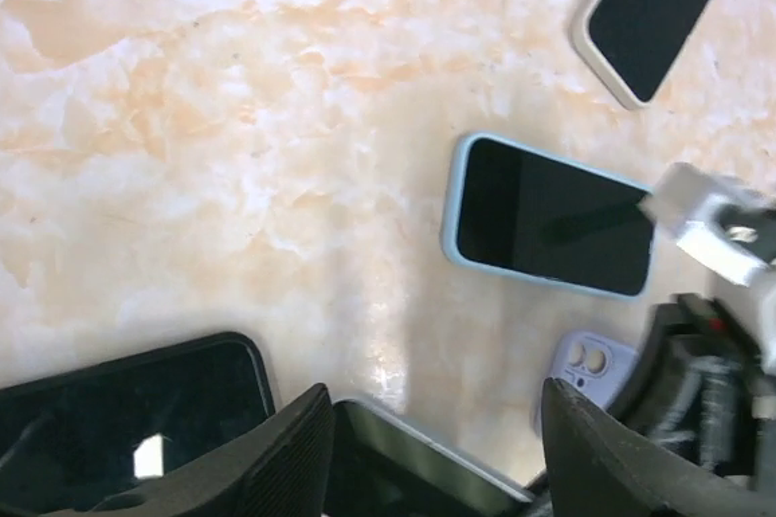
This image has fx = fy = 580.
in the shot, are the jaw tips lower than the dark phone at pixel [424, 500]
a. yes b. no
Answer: b.
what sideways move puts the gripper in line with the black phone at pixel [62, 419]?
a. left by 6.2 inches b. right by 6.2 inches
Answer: a.
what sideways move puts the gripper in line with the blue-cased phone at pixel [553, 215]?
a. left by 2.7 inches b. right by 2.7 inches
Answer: b.
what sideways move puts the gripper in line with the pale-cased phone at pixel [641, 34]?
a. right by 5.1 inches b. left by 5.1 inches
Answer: a.
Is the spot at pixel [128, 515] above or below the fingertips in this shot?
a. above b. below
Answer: b.
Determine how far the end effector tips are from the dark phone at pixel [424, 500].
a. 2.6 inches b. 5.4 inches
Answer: b.
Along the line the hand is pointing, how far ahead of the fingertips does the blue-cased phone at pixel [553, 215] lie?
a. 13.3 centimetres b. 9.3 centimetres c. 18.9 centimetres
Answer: c.
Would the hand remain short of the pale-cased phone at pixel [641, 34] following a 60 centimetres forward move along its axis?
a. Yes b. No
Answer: b.
